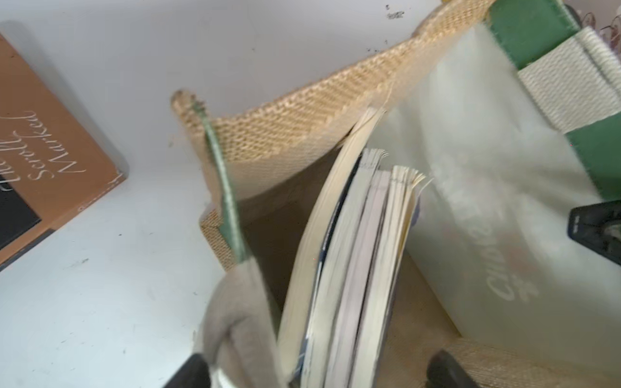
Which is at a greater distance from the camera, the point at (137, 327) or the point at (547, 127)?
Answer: the point at (137, 327)
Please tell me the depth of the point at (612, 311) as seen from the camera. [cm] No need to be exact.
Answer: approximately 19 centimetres
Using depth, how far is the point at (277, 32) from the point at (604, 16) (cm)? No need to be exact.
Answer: approximately 59 centimetres
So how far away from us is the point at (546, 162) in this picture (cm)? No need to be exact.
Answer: approximately 19 centimetres
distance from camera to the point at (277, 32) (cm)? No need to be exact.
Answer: approximately 37 centimetres
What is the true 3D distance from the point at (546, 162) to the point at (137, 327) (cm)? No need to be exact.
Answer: approximately 31 centimetres
